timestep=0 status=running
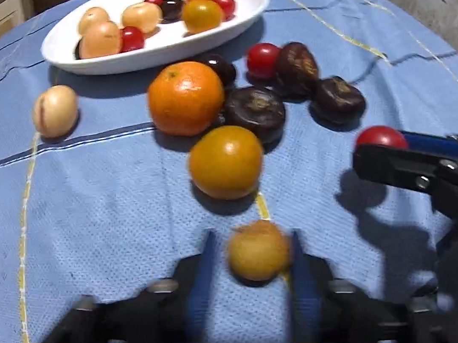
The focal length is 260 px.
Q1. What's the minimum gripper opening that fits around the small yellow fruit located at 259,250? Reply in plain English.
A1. 2.7 centimeters wide.

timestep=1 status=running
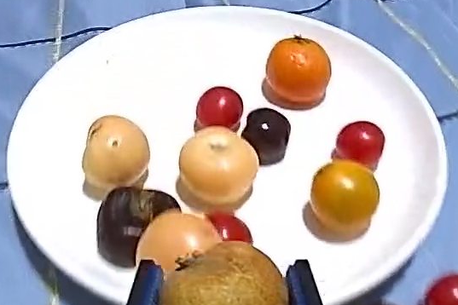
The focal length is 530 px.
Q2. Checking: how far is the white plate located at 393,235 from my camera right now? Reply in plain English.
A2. 26.8 centimeters, roughly.

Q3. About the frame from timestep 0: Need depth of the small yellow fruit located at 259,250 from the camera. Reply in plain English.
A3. Roughly 10.5 centimeters from the viewpoint.

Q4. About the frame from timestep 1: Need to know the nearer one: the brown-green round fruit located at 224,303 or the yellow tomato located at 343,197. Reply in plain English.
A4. The brown-green round fruit is nearer.

